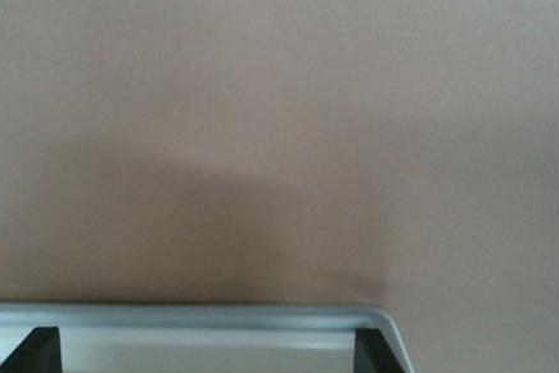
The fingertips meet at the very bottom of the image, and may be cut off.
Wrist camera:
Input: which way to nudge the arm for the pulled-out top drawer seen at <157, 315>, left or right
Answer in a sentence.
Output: Relative to my fingers, the pulled-out top drawer seen at <157, 315> is on my left.
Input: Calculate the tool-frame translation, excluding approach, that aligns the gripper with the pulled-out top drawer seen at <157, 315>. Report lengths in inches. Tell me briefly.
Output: Shift 1.4 inches to the left and 1.2 inches down.
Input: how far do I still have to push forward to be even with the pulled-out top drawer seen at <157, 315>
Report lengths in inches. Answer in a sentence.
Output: In the pointing direction, the distance still to close between the jaws and the pulled-out top drawer seen at <157, 315> is 4.5 inches.
